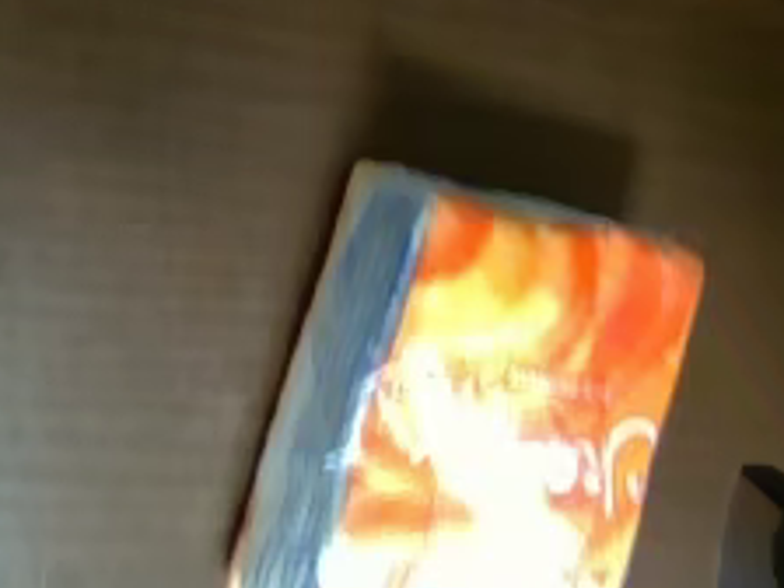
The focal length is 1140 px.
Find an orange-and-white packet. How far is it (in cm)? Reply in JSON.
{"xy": [446, 512], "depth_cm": 16.0}
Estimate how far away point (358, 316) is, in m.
0.16
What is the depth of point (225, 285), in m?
0.17
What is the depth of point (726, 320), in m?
0.21
